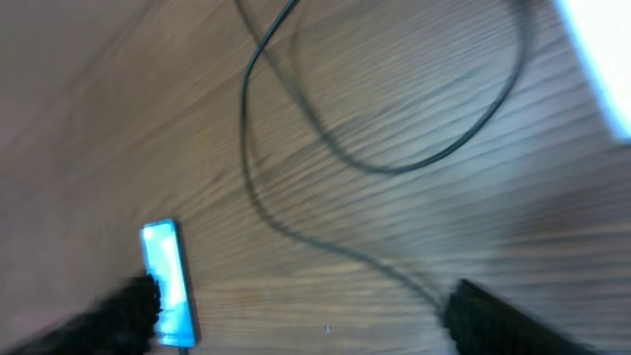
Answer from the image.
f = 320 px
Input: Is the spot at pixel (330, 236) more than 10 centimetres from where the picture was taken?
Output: Yes.
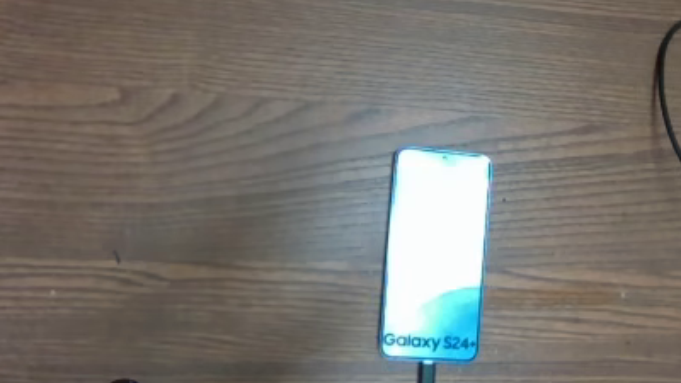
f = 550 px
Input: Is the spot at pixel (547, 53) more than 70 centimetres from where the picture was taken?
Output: No.
